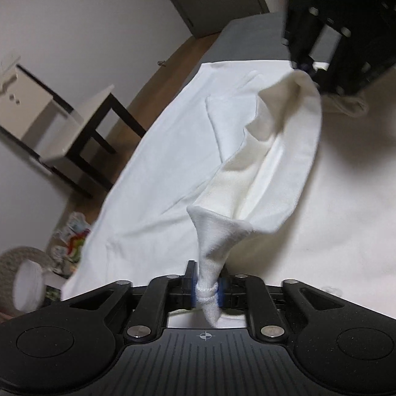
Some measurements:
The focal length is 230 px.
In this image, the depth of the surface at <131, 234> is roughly 251 millimeters.
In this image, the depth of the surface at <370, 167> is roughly 161 millimeters.
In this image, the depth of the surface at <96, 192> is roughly 1289 millimeters.
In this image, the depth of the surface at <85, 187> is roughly 1333 millimeters.
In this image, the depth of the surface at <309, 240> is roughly 159 millimeters.
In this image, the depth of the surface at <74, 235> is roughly 1069 millimeters.
